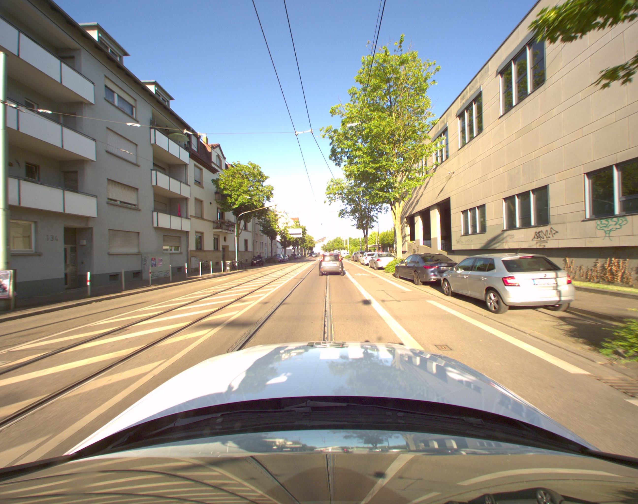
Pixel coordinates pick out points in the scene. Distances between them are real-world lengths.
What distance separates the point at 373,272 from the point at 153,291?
1348cm

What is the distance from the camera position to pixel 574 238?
8933 millimetres

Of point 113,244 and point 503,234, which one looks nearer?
point 503,234

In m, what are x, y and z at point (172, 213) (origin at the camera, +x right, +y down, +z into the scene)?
(-12.79, -3.07, 20.22)

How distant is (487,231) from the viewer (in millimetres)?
13717

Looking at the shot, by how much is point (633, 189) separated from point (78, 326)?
1767cm

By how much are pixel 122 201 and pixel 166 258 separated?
443 centimetres

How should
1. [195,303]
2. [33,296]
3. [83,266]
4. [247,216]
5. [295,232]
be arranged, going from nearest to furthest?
1. [195,303]
2. [33,296]
3. [83,266]
4. [247,216]
5. [295,232]

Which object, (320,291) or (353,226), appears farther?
(353,226)

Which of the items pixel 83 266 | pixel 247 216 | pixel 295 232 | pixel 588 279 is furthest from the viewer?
pixel 295 232

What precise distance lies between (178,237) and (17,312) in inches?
506

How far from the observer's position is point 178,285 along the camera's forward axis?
13593mm

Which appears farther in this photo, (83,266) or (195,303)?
(83,266)

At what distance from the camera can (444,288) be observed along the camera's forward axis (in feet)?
28.9

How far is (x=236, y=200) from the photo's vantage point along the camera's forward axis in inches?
906

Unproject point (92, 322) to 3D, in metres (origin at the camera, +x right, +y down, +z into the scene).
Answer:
(-5.63, 1.74, 5.83)

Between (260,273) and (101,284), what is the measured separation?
30.1 ft

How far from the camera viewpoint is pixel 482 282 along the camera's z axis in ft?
21.3

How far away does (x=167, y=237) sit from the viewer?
1817 centimetres

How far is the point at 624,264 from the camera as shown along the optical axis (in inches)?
298

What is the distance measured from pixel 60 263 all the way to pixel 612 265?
21594mm

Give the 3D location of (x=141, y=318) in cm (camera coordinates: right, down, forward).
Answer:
(-455, 168, 596)

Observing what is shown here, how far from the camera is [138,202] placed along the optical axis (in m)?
15.4
